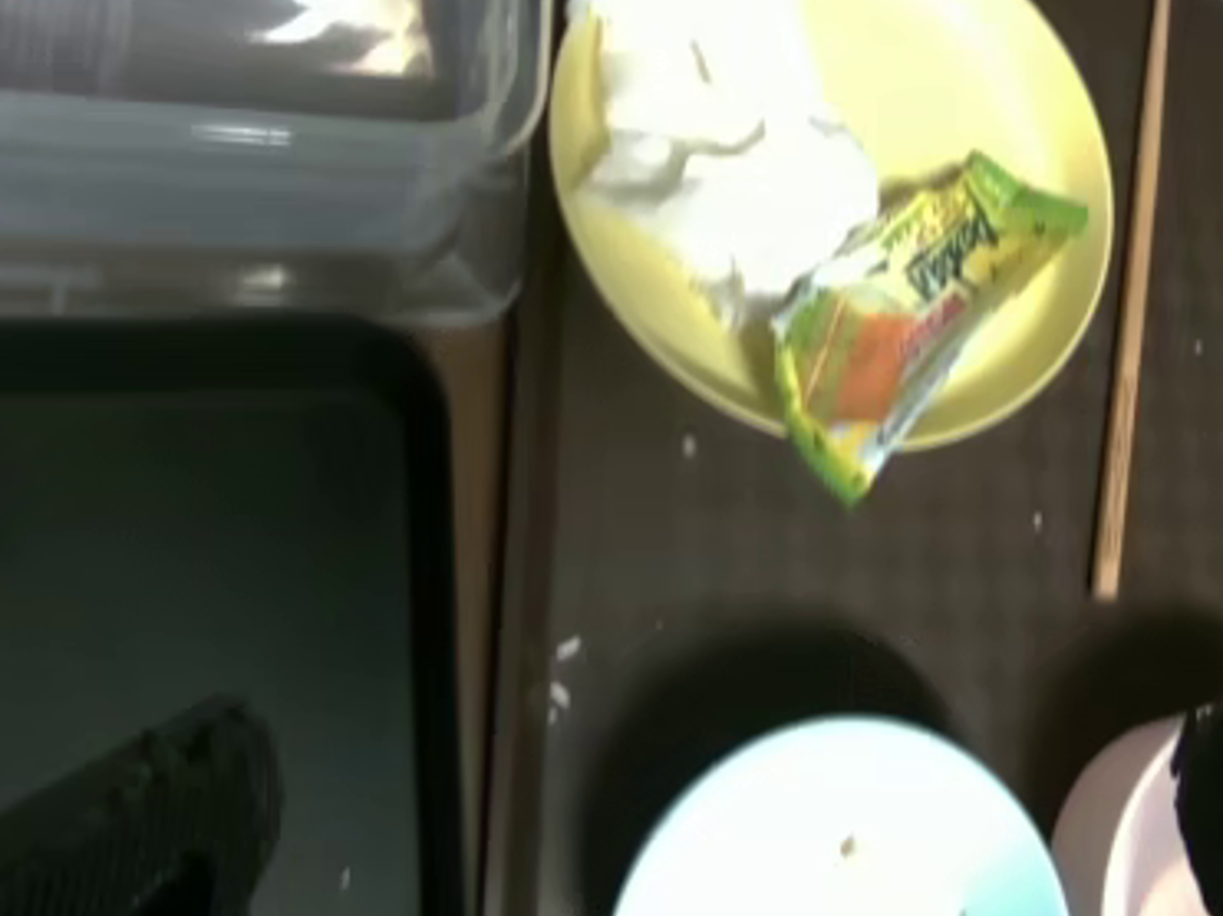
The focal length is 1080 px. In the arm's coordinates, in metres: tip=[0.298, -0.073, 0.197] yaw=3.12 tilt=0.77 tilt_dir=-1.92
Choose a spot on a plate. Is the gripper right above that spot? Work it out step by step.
Plate: pixel (951, 77)
Spot straight below the gripper: (489, 699)
Offset right in the picture ≈ 0.139 m
Offset up in the picture ≈ 0.202 m
Picture right, in the arm's axes = (cos(yaw), sin(yaw)) = (cos(3.12), sin(3.12)) = (-1.000, 0.022)
Picture up, in the arm's axes = (-sin(yaw), cos(yaw)) = (-0.022, -1.000)
Move = offset right × picture right + offset up × picture up = 0.139 × (-1.000, 0.022) + 0.202 × (-0.022, -1.000) = (-0.143, -0.199) m
Goal = tip + move = (0.298, -0.073) + (-0.143, -0.199) = (0.155, -0.272) m
Distance to move = √((-0.143)² + (-0.199)²) = 0.245 m
Lined up (within 0.02 m)? 0.245 ≥ 0.02, so no
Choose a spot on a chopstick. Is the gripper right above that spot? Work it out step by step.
Chopstick: pixel (1109, 542)
Spot straight below the gripper: (489, 699)
Offset right in the picture ≈ 0.192 m
Offset up in the picture ≈ 0.049 m
Picture right, in the arm's axes = (cos(yaw), sin(yaw)) = (cos(3.12), sin(3.12)) = (-1.000, 0.022)
Picture up, in the arm's axes = (-sin(yaw), cos(yaw)) = (-0.022, -1.000)
Move = offset right × picture right + offset up × picture up = 0.192 × (-1.000, 0.022) + 0.049 × (-0.022, -1.000) = (-0.193, -0.045) m
Goal = tip + move = (0.298, -0.073) + (-0.193, -0.045) = (0.105, -0.118) m
Distance to move = √((-0.193)² + (-0.045)²) = 0.198 m
Lined up (within 0.02 m)? 0.198 ≥ 0.02, so no
